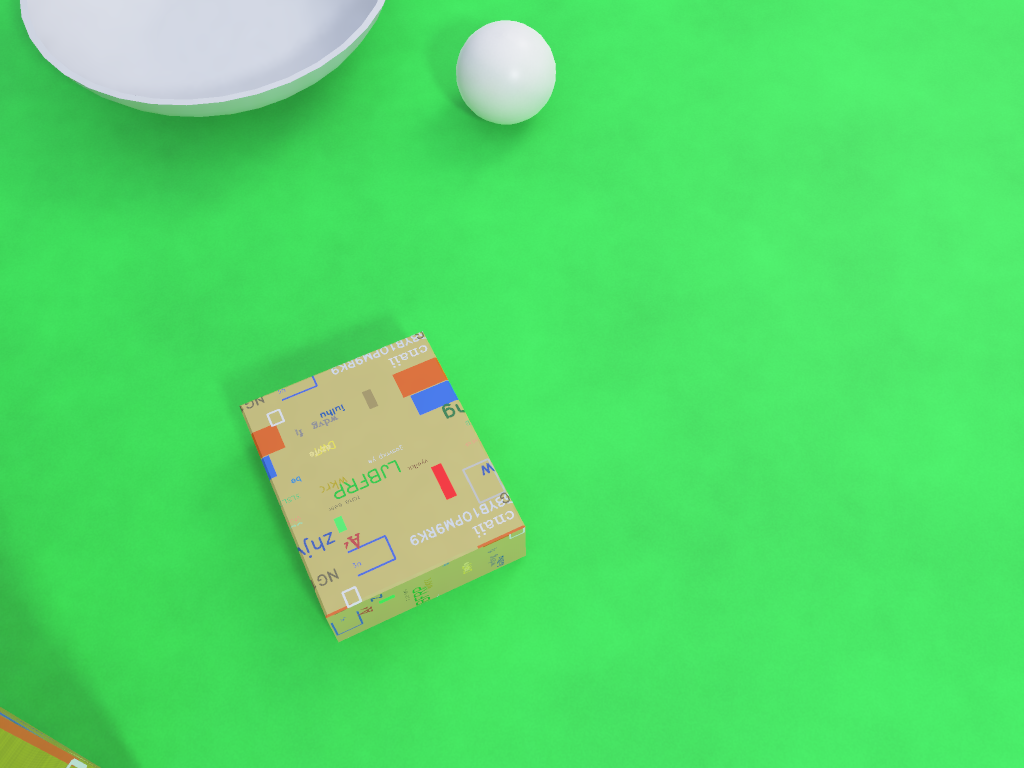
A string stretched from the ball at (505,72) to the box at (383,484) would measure 0.19 metres.
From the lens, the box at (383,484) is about 0.37 metres away.
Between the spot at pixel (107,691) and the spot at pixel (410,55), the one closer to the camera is the spot at pixel (107,691).
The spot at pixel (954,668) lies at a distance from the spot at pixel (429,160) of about 0.29 metres.
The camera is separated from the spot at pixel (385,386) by 0.39 metres.
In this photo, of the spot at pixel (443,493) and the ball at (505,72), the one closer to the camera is the spot at pixel (443,493).
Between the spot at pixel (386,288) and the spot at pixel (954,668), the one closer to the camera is the spot at pixel (954,668).
